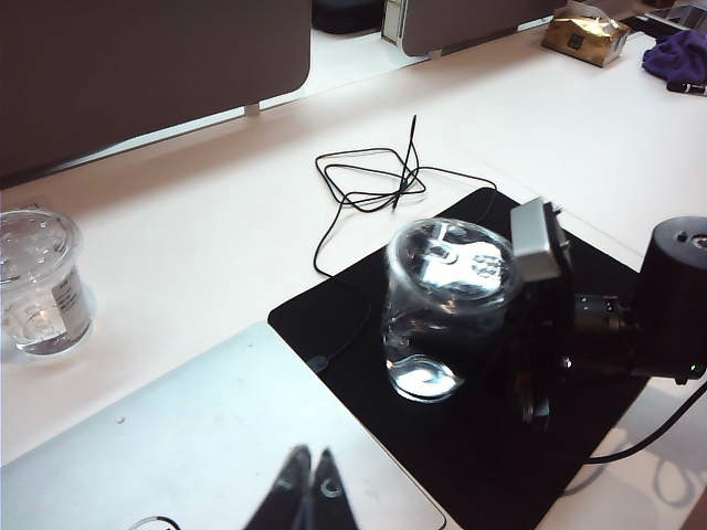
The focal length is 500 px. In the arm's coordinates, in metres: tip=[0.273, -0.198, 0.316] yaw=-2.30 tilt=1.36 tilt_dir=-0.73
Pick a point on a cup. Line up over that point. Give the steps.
Cup: pixel (442, 320)
Going straight down, the gripper lands: below the image
Gap right in the image ≈ 0.067 m
Gap up in the image ≈ 0.190 m
Image right, in the arm's axes = (cos(yaw), sin(yaw)) = (cos(-2.30), sin(-2.30)) = (-0.666, -0.746)
Image up, in the arm's axes = (-sin(yaw), cos(yaw)) = (0.746, -0.666)
Move = gap right · image right + gap up · image up = 0.067 · (-0.666, -0.746) + 0.190 · (0.746, -0.666) = (0.097, -0.177) m
Target = tip + move = (0.273, -0.198) + (0.097, -0.177) = (0.370, -0.375) m
Distance to move = √(0.097² + (-0.177)²) = 0.202 m
Lined up already (within 0.02 m)? 0.202 ≥ 0.02, so no
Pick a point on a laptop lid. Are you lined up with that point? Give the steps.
Laptop lid: pixel (166, 453)
Going straight down, the gripper lands: below the image
Gap right in the image ≈ -0.127 m
Gap up in the image ≈ 0.140 m
Image right, in the arm's axes = (cos(yaw), sin(yaw)) = (cos(-2.30), sin(-2.30)) = (-0.666, -0.746)
Image up, in the arm's axes = (-sin(yaw), cos(yaw)) = (0.746, -0.666)
Move = gap right · image right + gap up · image up = -0.127 · (-0.666, -0.746) + 0.140 · (0.746, -0.666) = (0.189, 0.002) m
Target = tip + move = (0.273, -0.198) + (0.189, 0.002) = (0.462, -0.196) m
Distance to move = √(0.189² + 0.002²) = 0.189 m
Lined up (within 0.02 m)? 0.189 ≥ 0.02, so no
